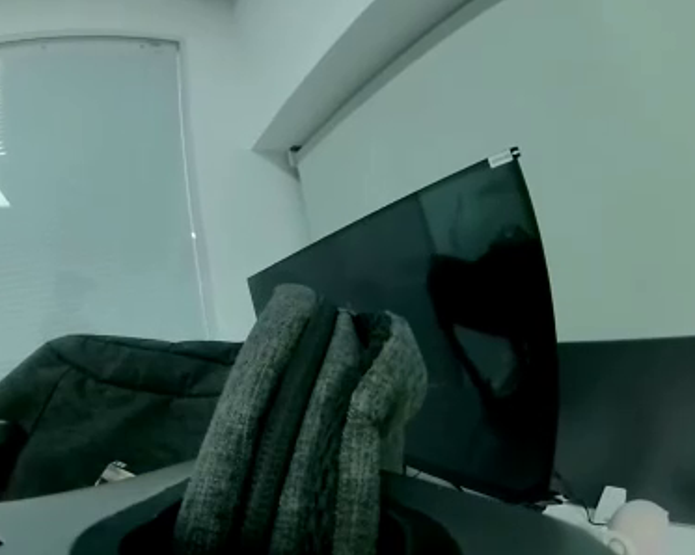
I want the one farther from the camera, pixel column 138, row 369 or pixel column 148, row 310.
Pixel column 148, row 310.
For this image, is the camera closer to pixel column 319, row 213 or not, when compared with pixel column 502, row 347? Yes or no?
No.
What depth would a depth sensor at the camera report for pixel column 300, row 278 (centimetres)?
Around 51.0 cm.
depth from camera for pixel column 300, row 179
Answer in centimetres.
Around 107.8 cm.
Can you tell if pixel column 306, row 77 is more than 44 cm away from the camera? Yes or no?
Yes.
